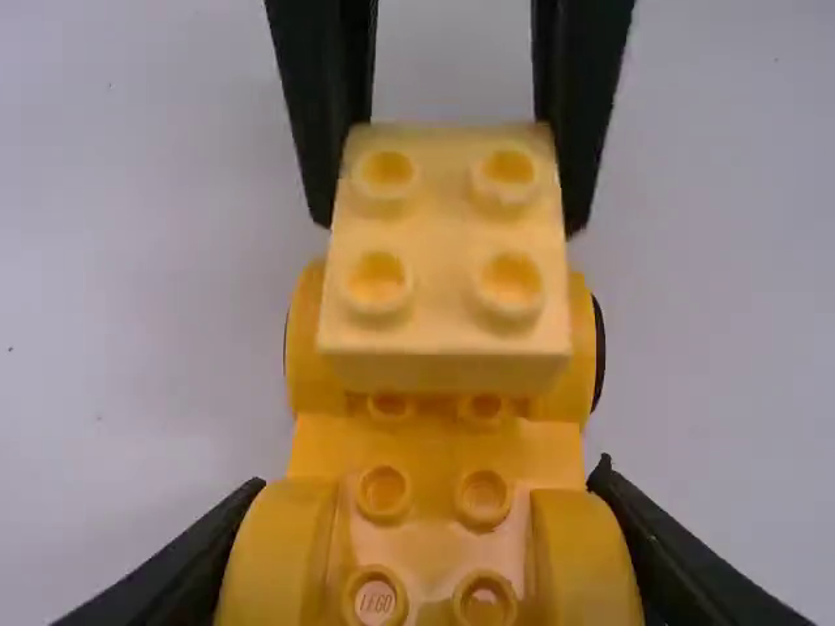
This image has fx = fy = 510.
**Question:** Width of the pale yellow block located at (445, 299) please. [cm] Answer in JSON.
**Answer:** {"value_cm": 3.1}

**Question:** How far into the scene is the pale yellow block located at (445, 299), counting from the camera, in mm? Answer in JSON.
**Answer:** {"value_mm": 65}

